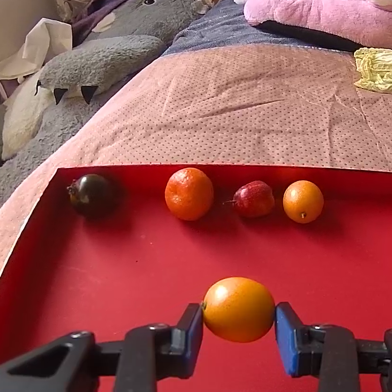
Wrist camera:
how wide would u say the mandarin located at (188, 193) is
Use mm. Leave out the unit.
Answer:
39
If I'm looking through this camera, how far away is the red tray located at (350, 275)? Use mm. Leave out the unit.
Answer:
256
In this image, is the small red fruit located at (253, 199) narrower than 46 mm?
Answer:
yes
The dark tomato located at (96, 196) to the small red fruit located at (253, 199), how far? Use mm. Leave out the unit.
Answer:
127
